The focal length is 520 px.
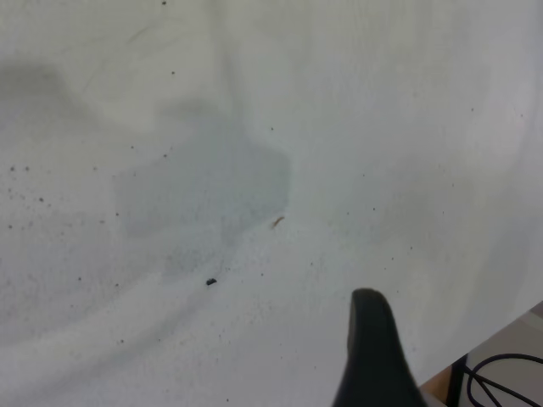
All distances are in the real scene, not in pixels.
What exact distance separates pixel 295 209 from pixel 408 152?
62mm

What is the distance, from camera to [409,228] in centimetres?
24.8

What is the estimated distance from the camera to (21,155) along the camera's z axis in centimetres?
13.1

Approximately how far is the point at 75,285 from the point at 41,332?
1.7 centimetres

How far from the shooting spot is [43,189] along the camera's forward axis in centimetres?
13.7

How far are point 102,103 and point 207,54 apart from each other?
3.3 centimetres

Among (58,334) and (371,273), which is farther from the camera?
(371,273)

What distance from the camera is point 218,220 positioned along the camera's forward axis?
0.176 meters

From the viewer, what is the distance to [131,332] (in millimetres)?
172

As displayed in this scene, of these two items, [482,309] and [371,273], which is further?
[482,309]

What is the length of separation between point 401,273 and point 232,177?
12.3 cm

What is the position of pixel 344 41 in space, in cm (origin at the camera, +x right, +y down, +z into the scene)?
(2.3, -5.8, 17.9)

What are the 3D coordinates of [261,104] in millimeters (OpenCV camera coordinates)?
(-5, -34, 168)

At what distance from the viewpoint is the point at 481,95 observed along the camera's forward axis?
0.789ft

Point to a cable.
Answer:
(504, 388)

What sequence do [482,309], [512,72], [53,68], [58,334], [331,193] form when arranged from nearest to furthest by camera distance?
[53,68]
[58,334]
[331,193]
[512,72]
[482,309]

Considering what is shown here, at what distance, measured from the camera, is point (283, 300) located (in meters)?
0.213

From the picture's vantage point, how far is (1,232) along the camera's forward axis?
135 millimetres
